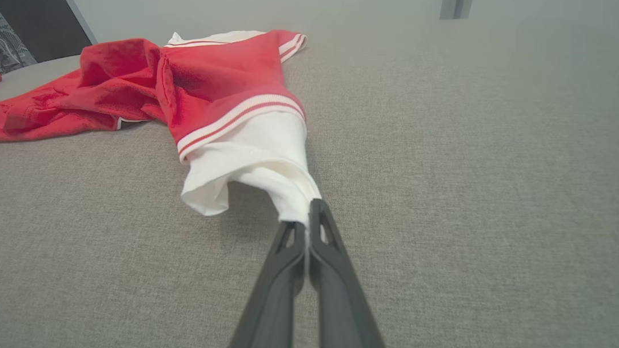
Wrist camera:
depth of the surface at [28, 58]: 123.7 cm
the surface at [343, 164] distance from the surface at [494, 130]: 11.7 cm
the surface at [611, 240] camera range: 15.0 cm
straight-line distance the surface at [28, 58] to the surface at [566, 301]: 189.4 cm
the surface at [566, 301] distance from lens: 13.5 cm
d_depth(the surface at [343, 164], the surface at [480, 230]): 4.0 cm
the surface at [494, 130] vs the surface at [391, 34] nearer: the surface at [494, 130]
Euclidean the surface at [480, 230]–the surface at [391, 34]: 28.9 cm
